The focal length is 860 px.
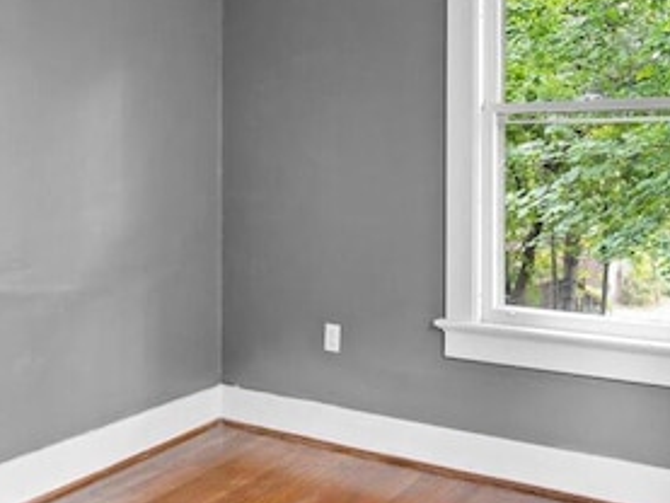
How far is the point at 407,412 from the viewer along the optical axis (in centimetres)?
357

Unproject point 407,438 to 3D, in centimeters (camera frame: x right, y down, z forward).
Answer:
(30, 75, 356)

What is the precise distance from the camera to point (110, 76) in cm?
345

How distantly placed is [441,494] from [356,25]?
1.90 m

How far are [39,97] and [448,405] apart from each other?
196cm

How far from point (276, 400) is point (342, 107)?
1.34 meters

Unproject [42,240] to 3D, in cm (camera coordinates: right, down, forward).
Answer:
(-108, -5, 325)

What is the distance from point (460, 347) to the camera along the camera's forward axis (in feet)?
11.1

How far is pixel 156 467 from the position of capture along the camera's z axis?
3576mm

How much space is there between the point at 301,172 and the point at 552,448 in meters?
1.54

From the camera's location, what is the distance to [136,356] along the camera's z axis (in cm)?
367

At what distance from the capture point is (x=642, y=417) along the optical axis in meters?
3.02

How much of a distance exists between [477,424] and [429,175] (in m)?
0.99

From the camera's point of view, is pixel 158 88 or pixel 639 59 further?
pixel 158 88

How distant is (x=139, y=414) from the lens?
3.69m

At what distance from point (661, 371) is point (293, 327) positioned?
1591 mm

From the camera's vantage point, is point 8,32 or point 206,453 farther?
point 206,453

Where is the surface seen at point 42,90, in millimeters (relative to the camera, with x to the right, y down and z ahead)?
(-1079, -600, 3195)

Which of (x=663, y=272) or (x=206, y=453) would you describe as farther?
(x=206, y=453)

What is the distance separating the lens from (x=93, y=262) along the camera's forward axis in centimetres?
346

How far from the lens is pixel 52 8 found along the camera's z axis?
3.19 meters
